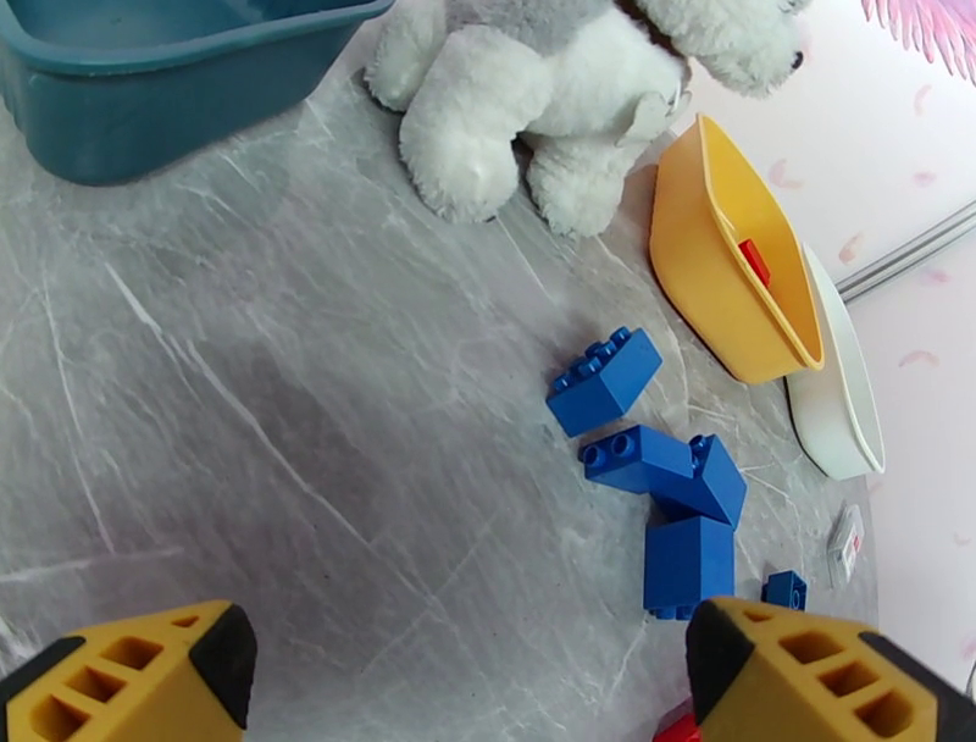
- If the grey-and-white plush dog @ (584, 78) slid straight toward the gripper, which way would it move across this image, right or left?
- Left
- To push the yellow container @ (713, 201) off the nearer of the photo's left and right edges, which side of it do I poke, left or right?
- Left
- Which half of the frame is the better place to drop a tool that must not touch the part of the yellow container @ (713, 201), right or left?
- Left
